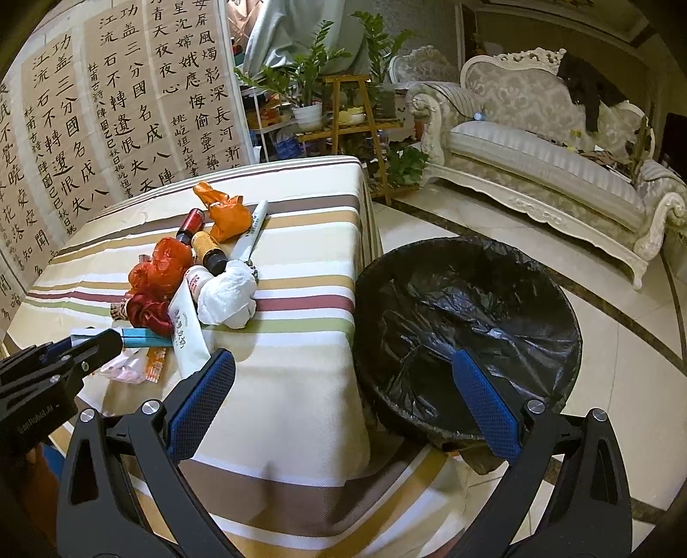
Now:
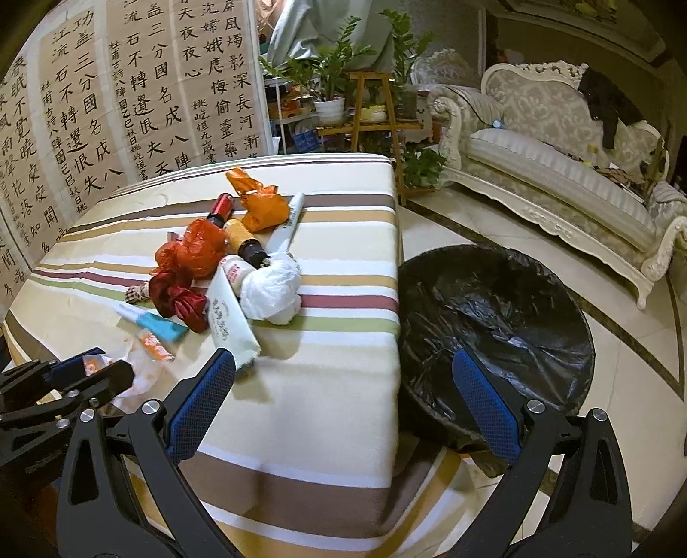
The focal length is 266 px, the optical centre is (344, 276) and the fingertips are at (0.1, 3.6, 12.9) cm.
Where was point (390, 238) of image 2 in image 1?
[349, 238]
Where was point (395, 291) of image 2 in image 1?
[350, 290]
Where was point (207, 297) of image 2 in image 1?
[170, 308]
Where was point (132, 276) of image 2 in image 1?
[114, 292]
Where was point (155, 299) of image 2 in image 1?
[131, 319]
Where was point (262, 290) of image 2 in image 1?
[215, 297]
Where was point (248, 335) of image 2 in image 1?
[201, 343]
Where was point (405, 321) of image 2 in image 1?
[381, 320]
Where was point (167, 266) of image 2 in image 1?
[140, 286]
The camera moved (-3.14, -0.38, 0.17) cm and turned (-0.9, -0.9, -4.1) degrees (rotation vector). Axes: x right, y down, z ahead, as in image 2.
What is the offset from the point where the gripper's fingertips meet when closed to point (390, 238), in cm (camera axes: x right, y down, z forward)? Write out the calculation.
In image 1: (349, 238)
Lens distortion: small
With the camera's turn undone = (349, 238) rotated by (0.9, 0.9, 4.1) degrees = (356, 234)
Shift in x = 356 - 390 = -34 px
Pixels from centre = 356 - 344 = 12 px
Depth = (focal length × move right - pixels from centre × move ahead) / shift = (266 × (-3.14) - 12 × 0.17) / (-34) = (-835.24 - 2.04) / (-34) = -837.28 / (-34) = 24.6 cm
Right of the camera = (x - centre x) × depth / focal length = (390 - 344) × 24.6 / 266 = 4.3 cm
Down from the camera = (y - centre y) × depth / focal length = (238 - 276) × 24.6 / 266 = -3.5 cm
From the fingertips = (right, down, depth) - fingertips = (4.3, -3.5, 24.6) - (0.1, 3.6, 12.9) = (4.2, -7.1, 11.7) cm
Between the fingers? no
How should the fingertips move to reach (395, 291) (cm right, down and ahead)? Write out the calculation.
In image 1: (350, 290)
Lens distortion: small
With the camera's turn undone = (350, 290) rotated by (0.9, 0.9, 4.1) degrees = (353, 286)
Shift in x = 353 - 395 = -42 px
Pixels from centre = 353 - 344 = 9 px
Depth = (focal length × move right - pixels from centre × move ahead) / shift = (266 × (-3.14) - 9 × 0.17) / (-42) = (-835.24 - 1.53) / (-42) = -836.77 / (-42) = 19.9 cm
Right of the camera = (x - centre x) × depth / focal length = (395 - 344) × 19.9 / 266 = 3.8 cm
Down from the camera = (y - centre y) × depth / focal length = (291 - 276) × 19.9 / 266 = 1.1 cm
From the fingertips = (right, down, depth) - fingertips = (3.8, 1.1, 19.9) - (0.1, 3.6, 12.9) = (3.7, -2.5, 7.0) cm
Between the fingers? no
